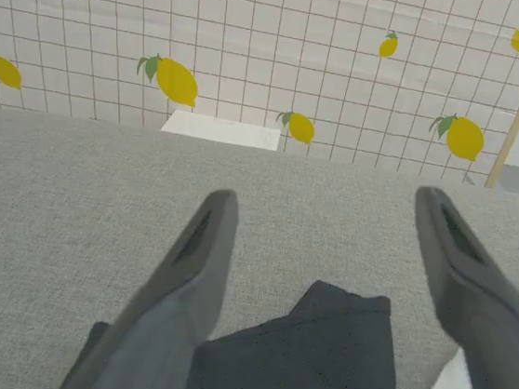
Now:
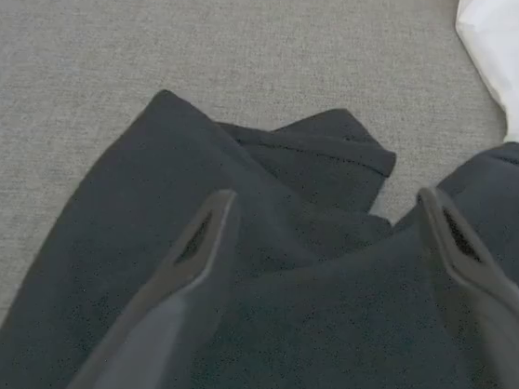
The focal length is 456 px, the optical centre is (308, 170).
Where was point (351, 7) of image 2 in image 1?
[293, 217]
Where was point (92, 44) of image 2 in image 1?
[60, 237]
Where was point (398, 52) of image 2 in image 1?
[328, 264]
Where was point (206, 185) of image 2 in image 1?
out of view
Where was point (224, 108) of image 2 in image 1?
hidden
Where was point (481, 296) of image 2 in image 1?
on the gripper
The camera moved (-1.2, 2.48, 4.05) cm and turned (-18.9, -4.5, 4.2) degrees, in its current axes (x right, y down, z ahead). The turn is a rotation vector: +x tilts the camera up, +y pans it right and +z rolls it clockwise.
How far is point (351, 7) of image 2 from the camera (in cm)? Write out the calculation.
In image 1: (293, 217)
Lens distortion: small
With the camera's turn undone = (293, 217) rotated by (18.9, 4.5, -4.2) degrees = (327, 64)
Shift in y = 64 − 7 = 57 px
Pixels from centre = 64 − 170 = -106 px
Depth = (focal length × move down − pixels from centre × move ahead) ÷ shift = (456 × 2.48 − (-106) × 4.05) ÷ 57 = (1130.88 − (-429.3)) ÷ 57 = 1560.18 ÷ 57 = 27.4 cm
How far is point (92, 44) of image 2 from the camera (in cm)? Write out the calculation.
In image 1: (60, 237)
Lens distortion: small
With the camera's turn undone = (60, 237) rotated by (18.9, 4.5, -4.2) degrees = (105, 102)
Shift in y = 102 − 44 = 58 px
Pixels from centre = 102 − 170 = -68 px
Depth = (focal length × move down − pixels from centre × move ahead) ÷ shift = (456 × 2.48 − (-68) × 4.05) ÷ 58 = (1130.88 − (-275.4)) ÷ 58 = 1406.28 ÷ 58 = 24.2 cm
